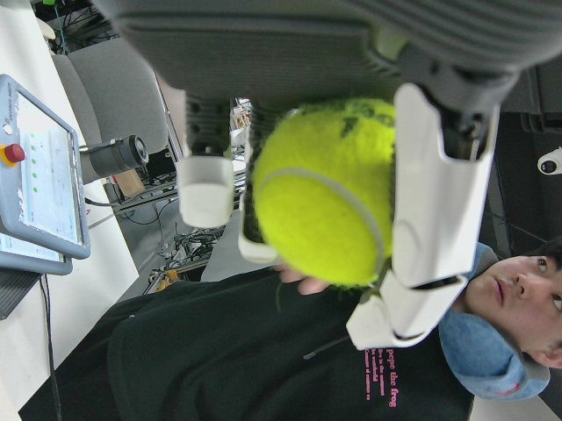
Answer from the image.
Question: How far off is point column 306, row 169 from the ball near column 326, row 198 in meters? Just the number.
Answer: 0.008

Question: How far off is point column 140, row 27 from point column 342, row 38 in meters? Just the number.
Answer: 0.038

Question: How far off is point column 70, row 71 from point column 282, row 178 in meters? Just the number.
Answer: 1.791

